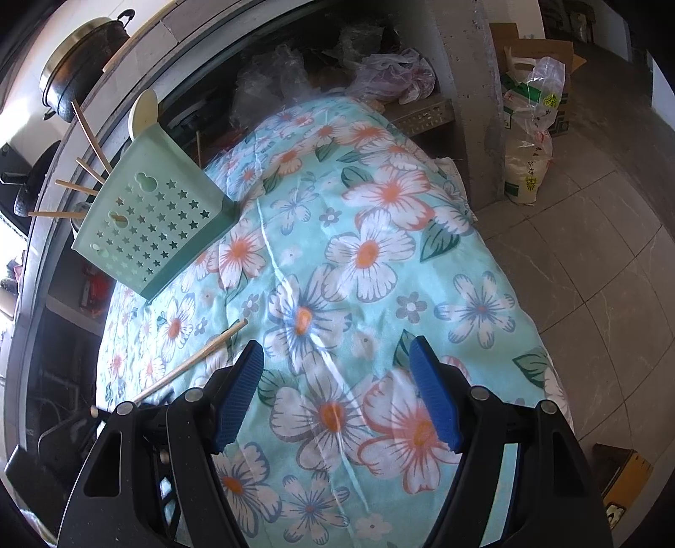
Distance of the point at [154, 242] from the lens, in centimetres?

In camera coordinates, the point at [154, 242] has a depth of 22.8 centimetres.

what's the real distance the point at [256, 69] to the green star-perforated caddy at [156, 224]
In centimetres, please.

The point at [256, 69] and the green star-perforated caddy at [156, 224] are 44.5 centimetres apart.

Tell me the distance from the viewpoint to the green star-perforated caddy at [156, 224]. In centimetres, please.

The distance from the camera to the green star-perforated caddy at [156, 224] is 21.6 centimetres.

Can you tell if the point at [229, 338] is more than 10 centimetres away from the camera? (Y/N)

Y

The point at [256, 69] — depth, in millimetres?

The point at [256, 69] appears at a camera distance of 411 millimetres.

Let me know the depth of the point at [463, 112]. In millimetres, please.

From the viewpoint of this photo, the point at [463, 112] is 411 millimetres away.

